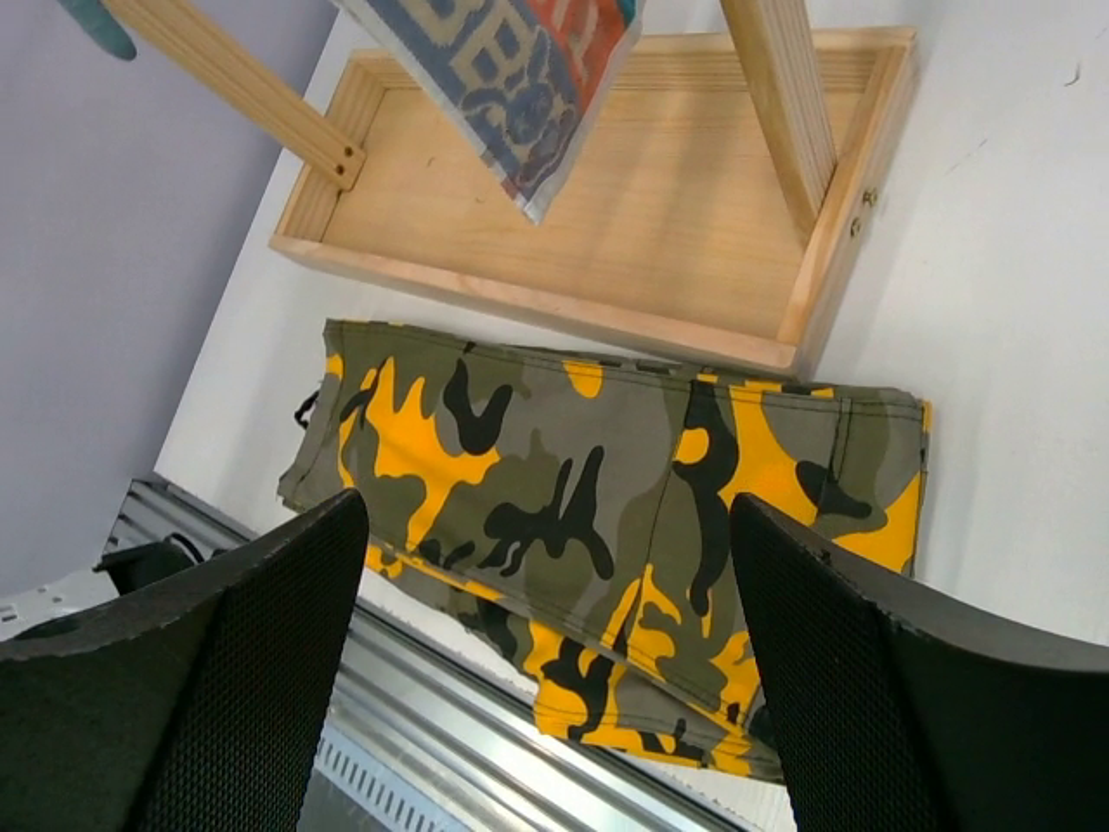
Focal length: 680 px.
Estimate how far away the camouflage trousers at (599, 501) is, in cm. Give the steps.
Physical size ≈ 26.1 cm
Endpoints: (568, 739), (618, 359)
Size in pixels = sqrt((618 - 568)^2 + (739 - 359)^2) = 383 px
Depth = focal length * physical size / size in pixels = 680 * 26.1 / 383 = 46.3 cm
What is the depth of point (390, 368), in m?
0.601
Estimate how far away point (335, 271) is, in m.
0.707
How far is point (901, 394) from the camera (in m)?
0.373
